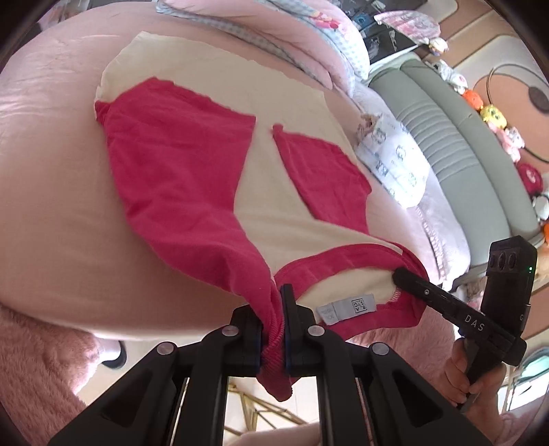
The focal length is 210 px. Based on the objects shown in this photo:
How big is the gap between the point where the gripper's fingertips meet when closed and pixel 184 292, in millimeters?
76

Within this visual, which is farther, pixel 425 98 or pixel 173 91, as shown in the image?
pixel 425 98

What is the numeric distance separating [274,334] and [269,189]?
18.9 cm

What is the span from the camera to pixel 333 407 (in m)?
0.040

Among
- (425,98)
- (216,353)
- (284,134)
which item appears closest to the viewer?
(216,353)

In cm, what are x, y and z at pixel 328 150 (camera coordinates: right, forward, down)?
(10.7, 36.1, -15.4)

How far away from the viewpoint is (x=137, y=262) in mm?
146

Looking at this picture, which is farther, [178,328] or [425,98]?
[425,98]

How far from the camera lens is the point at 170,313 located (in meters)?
0.146

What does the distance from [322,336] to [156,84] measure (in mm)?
324

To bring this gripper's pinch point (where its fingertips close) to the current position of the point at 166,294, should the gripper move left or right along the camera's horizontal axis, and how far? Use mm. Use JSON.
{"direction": "left", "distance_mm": 83}

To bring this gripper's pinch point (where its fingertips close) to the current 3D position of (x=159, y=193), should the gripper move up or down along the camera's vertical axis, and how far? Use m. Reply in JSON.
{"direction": "up", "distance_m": 0.068}

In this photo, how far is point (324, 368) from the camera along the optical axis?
0.056m

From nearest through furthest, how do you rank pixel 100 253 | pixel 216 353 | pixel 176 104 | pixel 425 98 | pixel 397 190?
pixel 216 353, pixel 100 253, pixel 176 104, pixel 397 190, pixel 425 98

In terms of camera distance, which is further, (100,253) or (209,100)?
(209,100)

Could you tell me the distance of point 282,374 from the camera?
0.072m

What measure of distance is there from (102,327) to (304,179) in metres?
0.284

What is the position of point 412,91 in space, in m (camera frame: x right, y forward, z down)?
(0.879, 0.869, -0.883)

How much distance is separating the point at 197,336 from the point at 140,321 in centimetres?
4.7

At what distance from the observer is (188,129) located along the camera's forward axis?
0.664 feet

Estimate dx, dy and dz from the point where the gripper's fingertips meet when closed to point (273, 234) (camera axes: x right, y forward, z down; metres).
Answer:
(0.003, 0.085, -0.034)

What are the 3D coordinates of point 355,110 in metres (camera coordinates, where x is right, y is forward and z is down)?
(0.349, 0.713, -0.507)

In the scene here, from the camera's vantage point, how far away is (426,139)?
0.818m

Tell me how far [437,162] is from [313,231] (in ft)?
3.351

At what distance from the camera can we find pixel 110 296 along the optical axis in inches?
4.92

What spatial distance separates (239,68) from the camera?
0.370 m

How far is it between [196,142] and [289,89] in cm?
37.4
